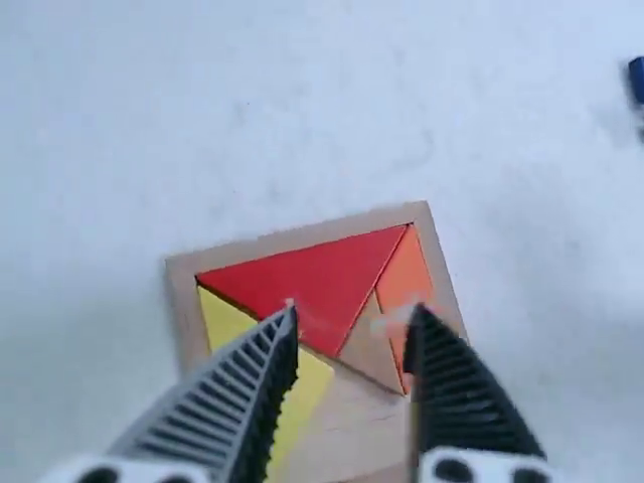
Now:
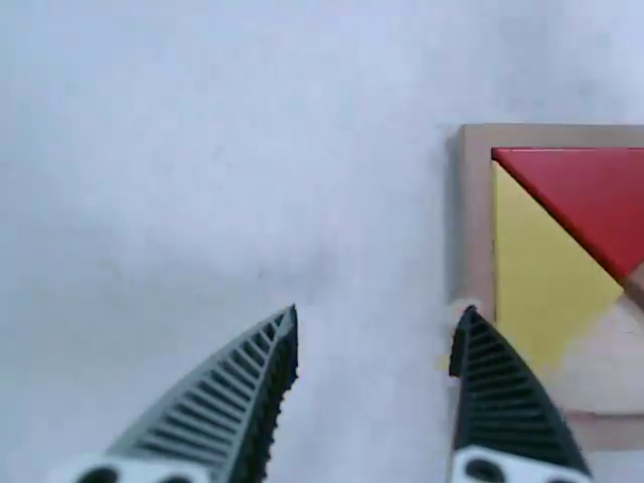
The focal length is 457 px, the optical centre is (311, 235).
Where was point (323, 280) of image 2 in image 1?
[69, 428]
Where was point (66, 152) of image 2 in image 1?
out of view
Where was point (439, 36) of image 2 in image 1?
[133, 180]
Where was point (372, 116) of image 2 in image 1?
[85, 266]
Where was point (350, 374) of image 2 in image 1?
out of view
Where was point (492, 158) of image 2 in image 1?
[197, 283]
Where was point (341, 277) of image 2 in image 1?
[86, 421]
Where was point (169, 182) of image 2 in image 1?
out of view
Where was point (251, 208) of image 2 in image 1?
out of view
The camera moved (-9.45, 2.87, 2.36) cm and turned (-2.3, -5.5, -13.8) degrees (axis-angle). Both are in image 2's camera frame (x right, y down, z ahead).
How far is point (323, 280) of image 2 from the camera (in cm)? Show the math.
Match in image 1: (69, 428)
Lens distortion: small
Corrected for the turn = (69, 428) rotated by (2.3, 5.5, 13.8) degrees = (91, 344)
Shift in x = 91 - 323 = -232 px
Pixels from centre = 91 - 311 = -220 px
Depth = (focal length * move right - pixels from centre * move ahead) / shift = (457 * (-9.45) - (-220) * 2.36) / (-232) = (-4318.65 - (-519.2)) / (-232) = -3799.45 / (-232) = 16.4 cm
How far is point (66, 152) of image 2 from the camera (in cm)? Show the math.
Match in image 1: out of view, so can't triangulate
Estimated depth: about 16.4 cm
